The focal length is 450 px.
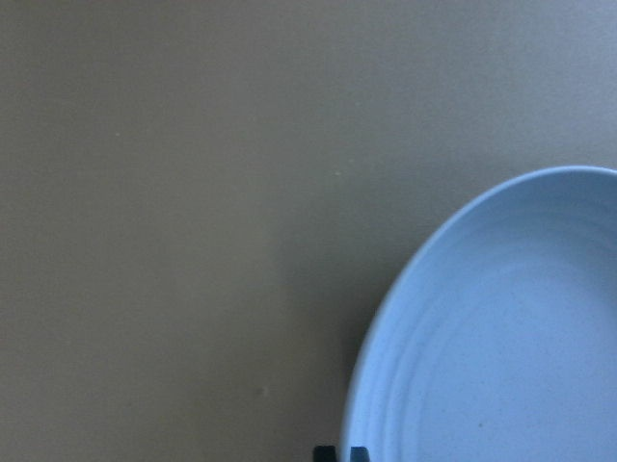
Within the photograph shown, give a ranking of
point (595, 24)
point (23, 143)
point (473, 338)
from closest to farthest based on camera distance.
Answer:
point (23, 143)
point (473, 338)
point (595, 24)

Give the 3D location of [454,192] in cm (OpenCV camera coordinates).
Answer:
(6.6, -1.9, 20.5)

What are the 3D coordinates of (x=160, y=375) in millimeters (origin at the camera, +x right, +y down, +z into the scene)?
(-59, 56, 177)

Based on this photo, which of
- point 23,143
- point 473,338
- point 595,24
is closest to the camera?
point 23,143

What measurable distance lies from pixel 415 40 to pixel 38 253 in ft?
0.60

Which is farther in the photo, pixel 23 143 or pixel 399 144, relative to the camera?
pixel 399 144

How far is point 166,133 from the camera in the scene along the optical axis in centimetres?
18.3

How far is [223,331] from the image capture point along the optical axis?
18.3 centimetres

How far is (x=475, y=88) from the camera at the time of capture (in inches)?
8.23

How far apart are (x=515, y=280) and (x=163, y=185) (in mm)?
157

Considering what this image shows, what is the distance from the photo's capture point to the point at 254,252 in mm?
187

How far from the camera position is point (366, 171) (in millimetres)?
198

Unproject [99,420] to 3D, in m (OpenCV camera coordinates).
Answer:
(-0.081, 0.072, 0.172)

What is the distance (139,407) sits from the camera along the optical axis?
0.17m

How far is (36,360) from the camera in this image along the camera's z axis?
0.17 metres

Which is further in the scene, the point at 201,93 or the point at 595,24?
the point at 595,24

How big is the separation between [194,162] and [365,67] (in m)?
0.09

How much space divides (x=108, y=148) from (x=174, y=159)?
25 mm

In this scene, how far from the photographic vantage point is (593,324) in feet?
0.68

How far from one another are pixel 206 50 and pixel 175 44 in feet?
0.04

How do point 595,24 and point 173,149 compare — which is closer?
point 173,149

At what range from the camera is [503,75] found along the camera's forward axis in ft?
0.69

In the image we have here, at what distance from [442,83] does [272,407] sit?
0.16 meters
